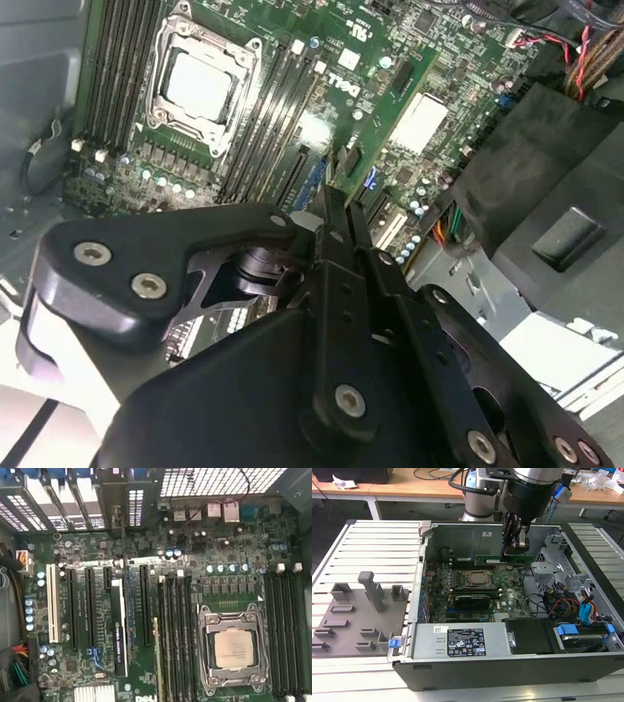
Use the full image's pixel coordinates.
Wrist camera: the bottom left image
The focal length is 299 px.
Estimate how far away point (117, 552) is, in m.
0.34
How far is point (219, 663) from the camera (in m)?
0.33
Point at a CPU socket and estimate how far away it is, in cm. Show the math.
Location: (234, 648)
Edges: (231, 613), (235, 686)
Span in pixels = √((235 - 231)² + (686 - 613)²) = 73 px
Real span ≈ 8.2 cm
Depth = focal length × real span / span in pixels = 299 × 8.2 / 73 = 33.6 cm
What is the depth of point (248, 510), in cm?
34.0
